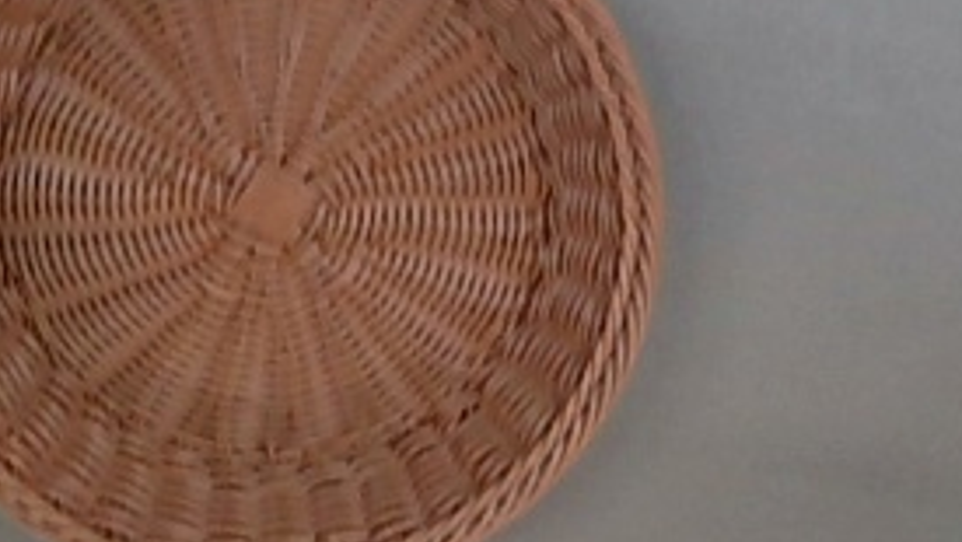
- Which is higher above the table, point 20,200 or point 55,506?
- It's point 55,506.
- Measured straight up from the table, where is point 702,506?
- It's 0.0 centimetres up.
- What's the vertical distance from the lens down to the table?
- The camera is at 55.4 centimetres.
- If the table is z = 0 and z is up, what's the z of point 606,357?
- Its height is 4.9 centimetres.
